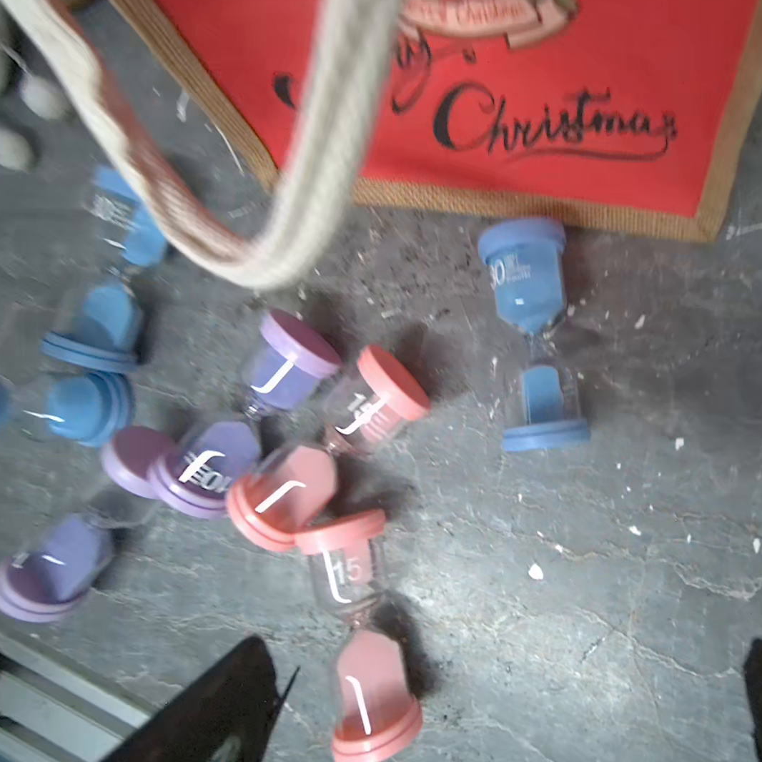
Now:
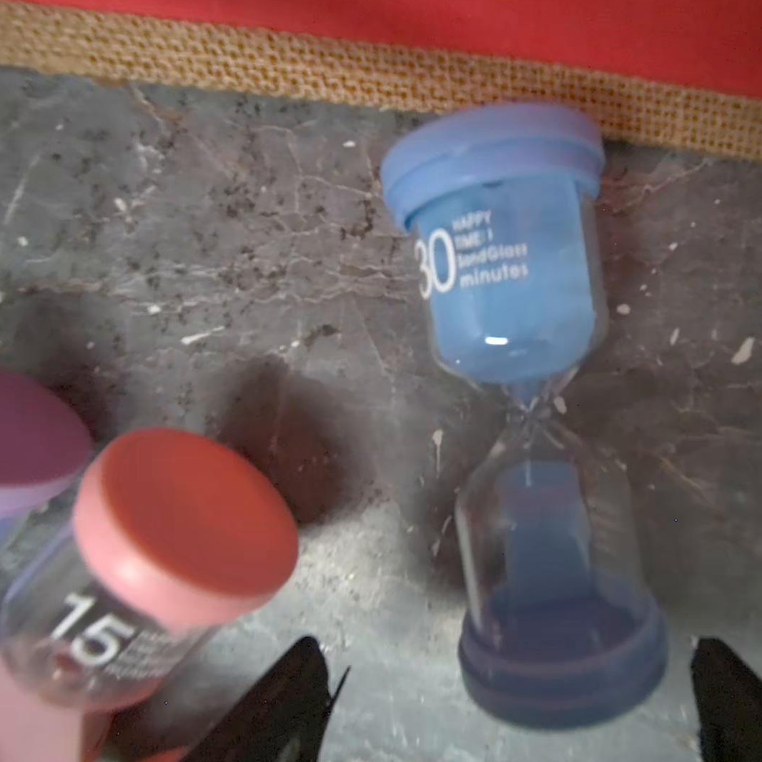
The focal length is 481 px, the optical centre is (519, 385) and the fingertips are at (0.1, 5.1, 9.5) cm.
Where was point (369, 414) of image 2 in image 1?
[463, 349]
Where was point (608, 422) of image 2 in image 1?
[575, 354]
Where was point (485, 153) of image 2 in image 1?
[517, 233]
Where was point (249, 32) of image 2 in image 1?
[424, 185]
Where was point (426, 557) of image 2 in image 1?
[486, 418]
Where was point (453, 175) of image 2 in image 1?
[504, 241]
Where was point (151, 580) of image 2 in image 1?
[387, 386]
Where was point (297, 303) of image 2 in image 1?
[434, 299]
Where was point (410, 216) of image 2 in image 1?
[488, 257]
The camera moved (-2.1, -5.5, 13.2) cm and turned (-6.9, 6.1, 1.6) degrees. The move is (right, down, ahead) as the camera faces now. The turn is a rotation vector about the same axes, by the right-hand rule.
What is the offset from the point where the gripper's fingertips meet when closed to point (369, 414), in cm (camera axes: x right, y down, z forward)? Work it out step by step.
Match in image 1: (463, 349)
Lens distortion: small
Without the rotation = (463, 349) rotated by (6.9, -6.1, -1.6) degrees = (407, 291)
Disparity in y = 291 - 414 = -123 px
Pixels from centre = 291 - 385 = -94 px
Depth = (focal length * move down - pixels from centre * move ahead) / disparity = (481 * (-5.5) - (-94) * 13.2) / (-123) = (-2645.5 - (-1240.8)) / (-123) = -1404.7 / (-123) = 11.4 cm
Right of the camera = (x - centre x) * depth / focal length = (369 - 519) * 11.4 / 481 = -3.6 cm
Down from the camera = (y - centre y) * depth / focal length = (414 - 385) * 11.4 / 481 = 0.7 cm
Offset = (right, down, depth) - fingertips = (-3.6, 0.7, 11.4) - (0.1, 5.1, 9.5) = (-3.7, -4.4, 1.9) cm
If I closed now, would that point be between the fingertips? no
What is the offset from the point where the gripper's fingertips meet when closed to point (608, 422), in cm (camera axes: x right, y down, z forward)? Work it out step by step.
Match in image 1: (575, 354)
Lens distortion: small
Without the rotation = (575, 354) rotated by (6.9, -6.1, -1.6) degrees = (522, 295)
Disparity in y = 295 - 422 = -127 px
Pixels from centre = 295 - 385 = -90 px
Depth = (focal length * move down - pixels from centre * move ahead) / disparity = (481 * (-5.5) - (-90) * 13.2) / (-127) = (-2645.5 - (-1188)) / (-127) = -1457.5 / (-127) = 11.5 cm
Right of the camera = (x - centre x) * depth / focal length = (608 - 519) * 11.5 / 481 = 2.1 cm
Down from the camera = (y - centre y) * depth / focal length = (422 - 385) * 11.5 / 481 = 0.9 cm
Offset = (right, down, depth) - fingertips = (2.1, 0.9, 11.5) - (0.1, 5.1, 9.5) = (2.0, -4.2, 2.0) cm
If I closed now, would that point be between the fingertips? no
